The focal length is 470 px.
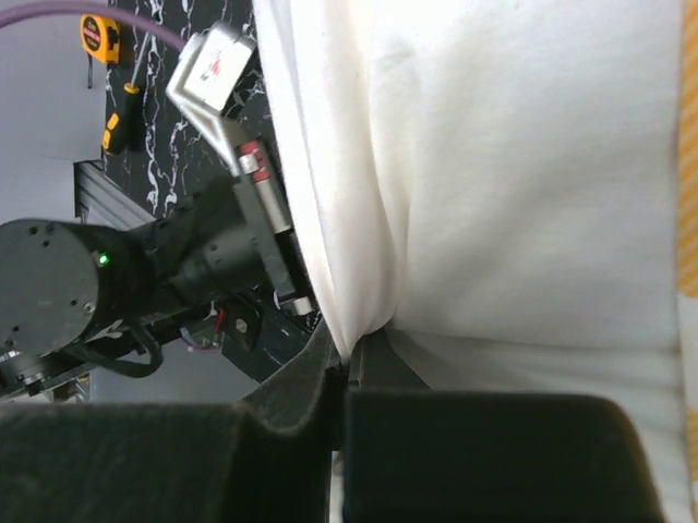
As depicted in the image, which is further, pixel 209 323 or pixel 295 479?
pixel 209 323

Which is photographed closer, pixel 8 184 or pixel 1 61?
pixel 1 61

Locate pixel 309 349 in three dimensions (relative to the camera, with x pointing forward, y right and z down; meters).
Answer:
(0.109, -0.009, 0.020)

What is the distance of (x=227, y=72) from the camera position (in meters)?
0.250

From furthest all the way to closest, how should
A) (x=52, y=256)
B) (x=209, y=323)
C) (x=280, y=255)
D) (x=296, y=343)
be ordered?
(x=209, y=323) > (x=296, y=343) > (x=280, y=255) > (x=52, y=256)

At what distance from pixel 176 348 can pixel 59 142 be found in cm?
35.0

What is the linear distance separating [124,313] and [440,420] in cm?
22.3

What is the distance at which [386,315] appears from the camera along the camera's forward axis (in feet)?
0.428

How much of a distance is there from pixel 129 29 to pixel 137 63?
41 millimetres

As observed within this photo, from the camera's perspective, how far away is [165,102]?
0.597 metres

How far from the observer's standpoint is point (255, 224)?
25.0 cm

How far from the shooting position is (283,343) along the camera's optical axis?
58.8 cm

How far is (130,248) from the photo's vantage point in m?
0.237

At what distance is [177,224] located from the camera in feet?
0.886

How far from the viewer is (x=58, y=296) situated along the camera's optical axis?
0.203 meters

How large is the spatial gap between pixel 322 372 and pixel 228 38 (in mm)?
213

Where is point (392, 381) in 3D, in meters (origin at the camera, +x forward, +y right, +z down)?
(0.087, 0.008, 0.022)
